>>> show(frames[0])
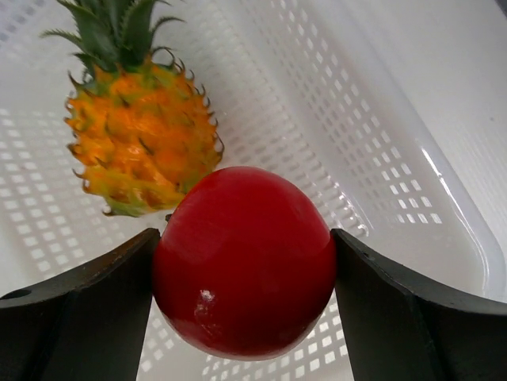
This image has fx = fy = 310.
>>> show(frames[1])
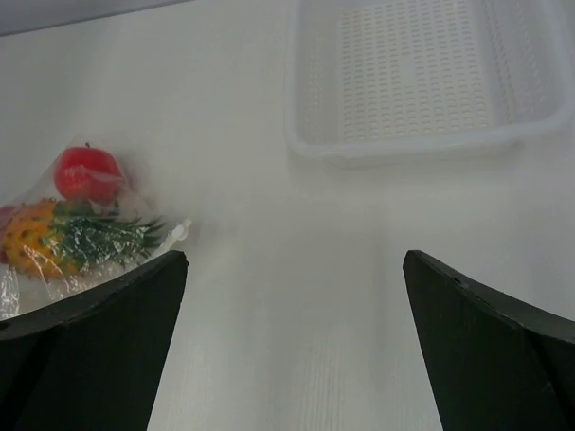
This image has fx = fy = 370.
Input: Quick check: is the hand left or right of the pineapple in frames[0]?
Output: Right
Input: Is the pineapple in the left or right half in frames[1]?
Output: Left
